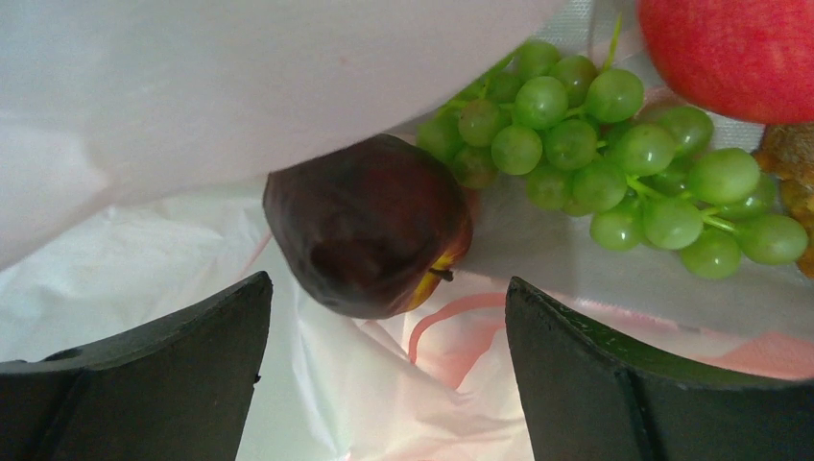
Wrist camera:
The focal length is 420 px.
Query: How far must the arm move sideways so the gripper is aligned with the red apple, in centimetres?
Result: 9.7 to the right
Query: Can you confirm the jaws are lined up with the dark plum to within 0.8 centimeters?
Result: No.
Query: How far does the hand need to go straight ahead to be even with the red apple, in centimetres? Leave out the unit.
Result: 3.1
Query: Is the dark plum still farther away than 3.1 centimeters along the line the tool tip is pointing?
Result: No.
